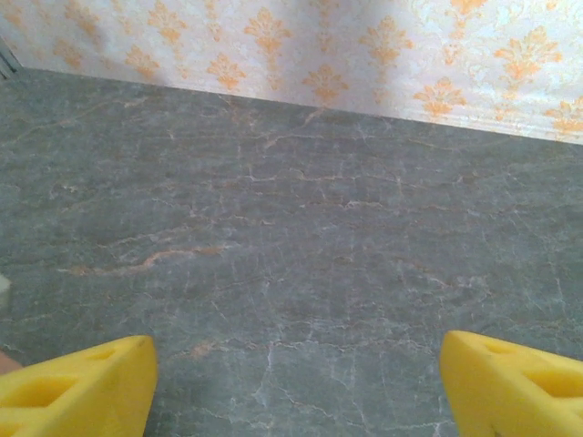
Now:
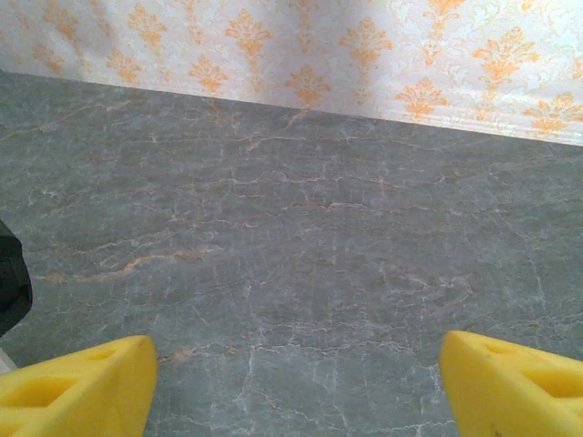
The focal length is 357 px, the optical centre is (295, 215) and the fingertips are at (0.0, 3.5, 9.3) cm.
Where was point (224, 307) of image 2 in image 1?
[243, 302]
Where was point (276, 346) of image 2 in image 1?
[295, 342]
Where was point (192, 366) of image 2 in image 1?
[212, 360]
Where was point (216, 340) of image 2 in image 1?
[235, 335]
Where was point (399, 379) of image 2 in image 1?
[417, 377]
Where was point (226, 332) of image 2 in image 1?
[245, 328]
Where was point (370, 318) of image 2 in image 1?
[388, 316]
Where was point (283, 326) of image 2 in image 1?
[301, 322]
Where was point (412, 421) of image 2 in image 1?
[430, 420]
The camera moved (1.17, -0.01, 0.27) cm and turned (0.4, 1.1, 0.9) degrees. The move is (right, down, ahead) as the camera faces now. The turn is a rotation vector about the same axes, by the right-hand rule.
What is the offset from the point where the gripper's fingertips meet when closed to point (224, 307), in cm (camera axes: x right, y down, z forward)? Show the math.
In image 1: (243, 302)
Lens distortion: small
With the camera's turn undone = (243, 302) rotated by (-0.4, -1.1, -0.9) degrees = (237, 306)
Parallax in x = 237 - 224 = 13 px
Pixels from centre = 237 - 295 = -58 px
Depth = (focal length × move right - pixels from centre × move ahead) / parallax = (357 × 1.17 - (-58) × 0.27) / 13 = (417.69 - (-15.66)) / 13 = 433.35 / 13 = 33.3 cm
Right of the camera = (x - centre x) × depth / focal length = (224 - 295) × 33.3 / 357 = -6.6 cm
Down from the camera = (y - centre y) × depth / focal length = (307 - 215) × 33.3 / 357 = 8.6 cm
From the fingertips = (right, down, depth) - fingertips = (-6.6, 8.6, 33.3) - (0.0, 3.5, 9.3) = (-6.6, 5.1, 24.0) cm
Between the fingers? no
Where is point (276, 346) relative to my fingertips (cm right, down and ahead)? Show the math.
In image 1: (295, 342)
Lens distortion: small
With the camera's turn undone = (295, 342) rotated by (-0.4, -1.1, -0.9) degrees = (290, 345)
Parallax in x = 290 - 276 = 14 px
Pixels from centre = 290 - 295 = -5 px
Depth = (focal length × move right - pixels from centre × move ahead) / parallax = (357 × 1.17 - (-5) × 0.27) / 14 = (417.69 - (-1.35)) / 14 = 419.04 / 14 = 29.9 cm
Right of the camera = (x - centre x) × depth / focal length = (276 - 295) × 29.9 / 357 = -1.6 cm
Down from the camera = (y - centre y) × depth / focal length = (346 - 215) × 29.9 / 357 = 11.0 cm
From the fingertips = (right, down, depth) - fingertips = (-1.6, 11.0, 29.9) - (0.0, 3.5, 9.3) = (-1.6, 7.5, 20.6) cm
Between the fingers? no
